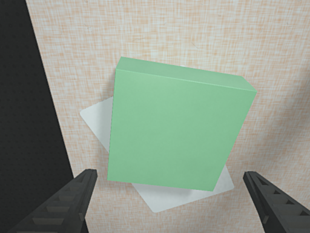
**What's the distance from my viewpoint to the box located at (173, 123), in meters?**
0.332

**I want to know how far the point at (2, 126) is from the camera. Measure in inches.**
49.8

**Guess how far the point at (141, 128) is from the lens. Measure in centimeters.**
33.6

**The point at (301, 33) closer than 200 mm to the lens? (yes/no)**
No

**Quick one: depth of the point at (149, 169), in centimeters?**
38.0

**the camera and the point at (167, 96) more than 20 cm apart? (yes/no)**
Yes

